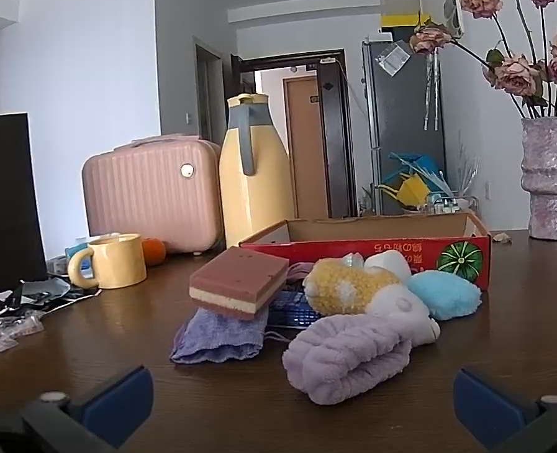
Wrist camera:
Depth ordering question: the point at (76, 298) in front of the blue-purple cloth at (219, 336) relative to the camera?
No

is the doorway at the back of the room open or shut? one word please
open

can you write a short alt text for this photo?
a sponge, soft toys and fabric items sit in a pile in front of a cardboard box on a dark wooden table.

The pink-and-cream sponge block at (238, 284) or the lilac fuzzy roll at (343, 365): which one is farther away from the camera?
The pink-and-cream sponge block

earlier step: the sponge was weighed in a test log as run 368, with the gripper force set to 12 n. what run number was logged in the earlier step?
the run number logged was 368.

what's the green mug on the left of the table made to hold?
the mug is yellow, probably for drinks

